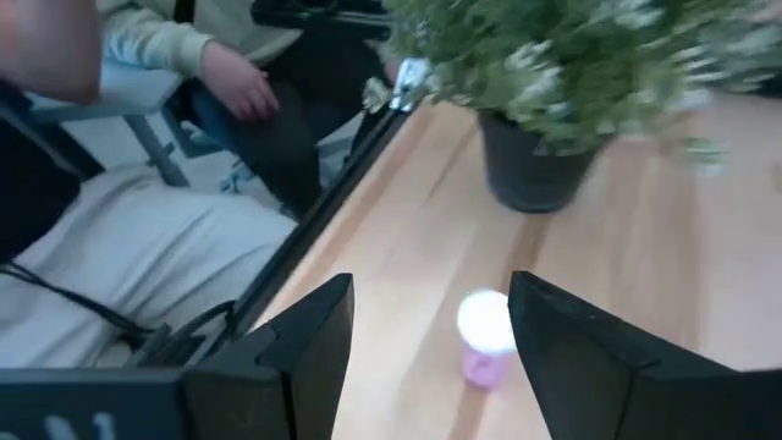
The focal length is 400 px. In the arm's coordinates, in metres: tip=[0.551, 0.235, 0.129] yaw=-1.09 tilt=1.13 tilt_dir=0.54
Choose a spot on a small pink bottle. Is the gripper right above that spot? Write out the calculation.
Small pink bottle: at (484, 337)
Going straight down, the gripper lands at: (449, 426)
Error right in the image ~ 0.018 m
Error up in the image ~ 0.014 m
Image right, in the arm's axes = (cos(yaw), sin(yaw)) = (cos(-1.09), sin(-1.09)) = (0.462, -0.887)
Image up, in the arm's axes = (-sin(yaw), cos(yaw)) = (0.887, 0.462)
Move = error right * image right + error up * image up = 0.018 * (0.462, -0.887) + 0.014 * (0.887, 0.462) = (0.021, -0.009) m
Goal = tip + move = (0.551, 0.235) + (0.021, -0.009) = (0.572, 0.226) m
Length of the move = sqrt(0.021**2 + (-0.009)**2) = 0.023 m
Lined up (within 0.02 m)? 0.023 >= 0.02, so no
